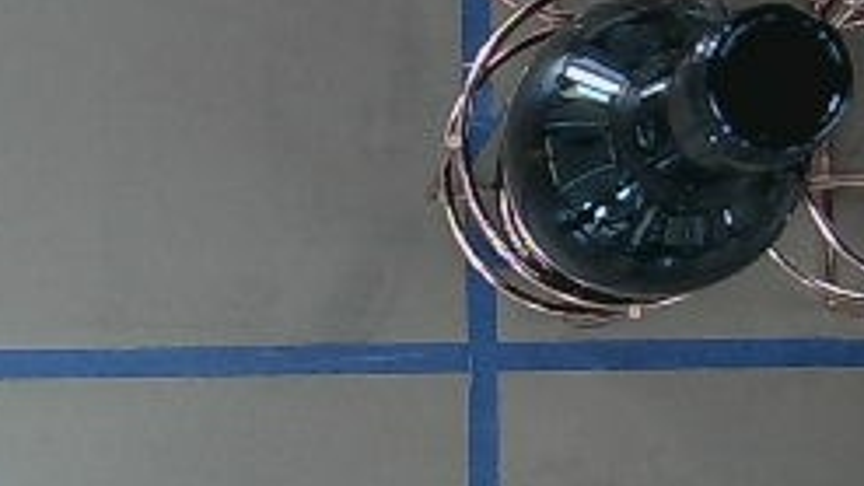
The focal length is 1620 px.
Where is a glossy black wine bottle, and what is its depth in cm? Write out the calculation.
Pixel: (634, 141)
Edges: (531, 65), (795, 202)
Span in pixels = √((795 − 531)² + (202 − 65)²) = 297 px
Actual span ≈ 6.9 cm
Distance from the camera = focal length × actual span / span in pixels = 1620 × 6.9 / 297 = 37.6 cm
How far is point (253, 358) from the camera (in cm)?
53.7
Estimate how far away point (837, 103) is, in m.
0.28
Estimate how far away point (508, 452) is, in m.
0.54
